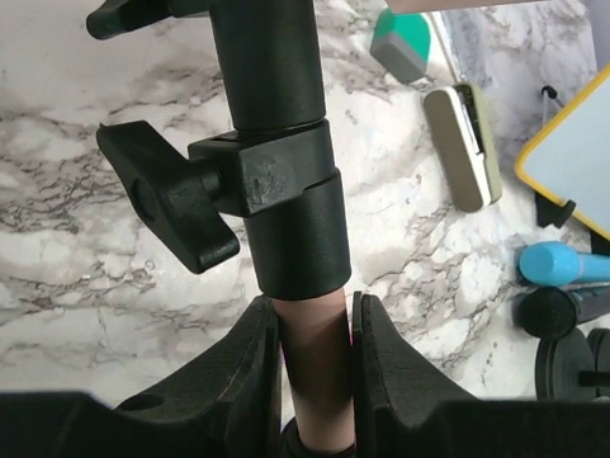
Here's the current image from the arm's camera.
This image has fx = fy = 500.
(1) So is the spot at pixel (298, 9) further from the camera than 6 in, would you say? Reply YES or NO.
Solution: NO
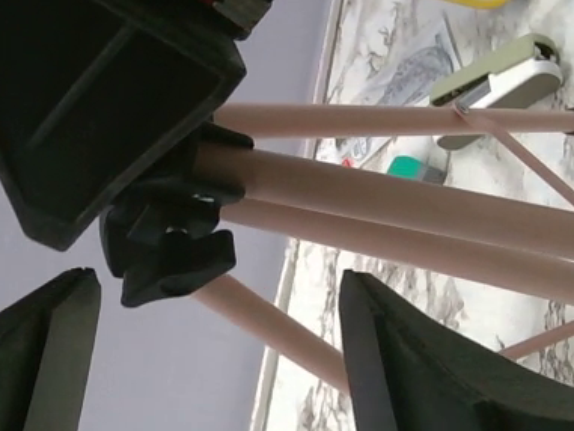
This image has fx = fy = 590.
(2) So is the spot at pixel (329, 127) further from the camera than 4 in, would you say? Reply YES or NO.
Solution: YES
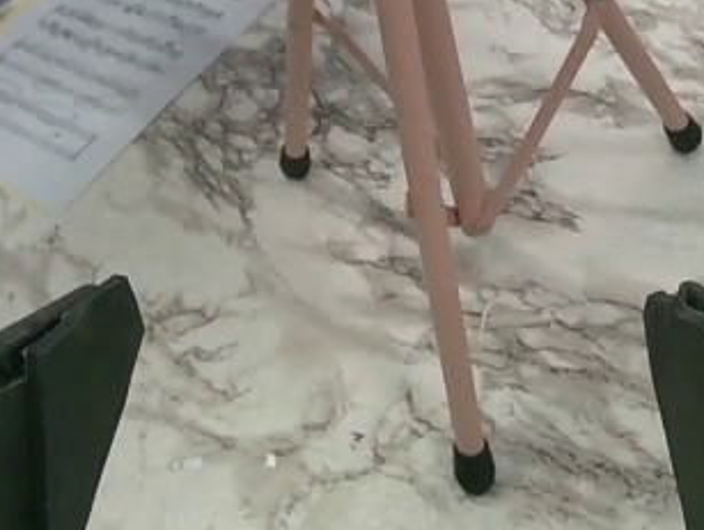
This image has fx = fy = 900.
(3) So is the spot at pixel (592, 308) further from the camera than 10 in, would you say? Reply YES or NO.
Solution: YES
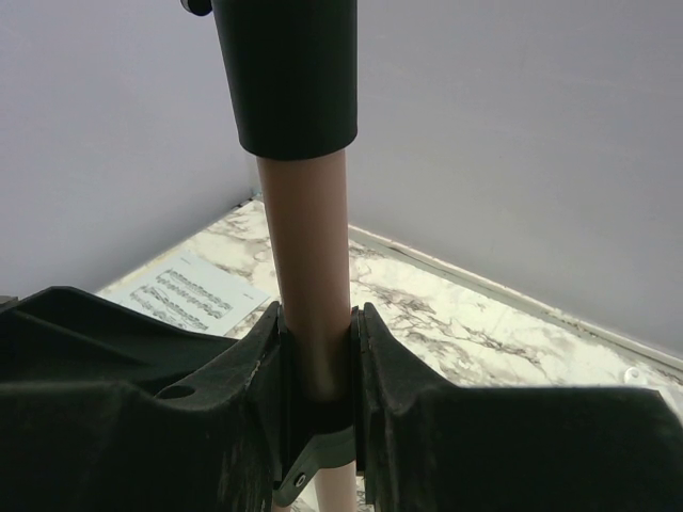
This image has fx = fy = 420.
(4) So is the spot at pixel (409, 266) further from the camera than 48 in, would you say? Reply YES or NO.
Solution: NO
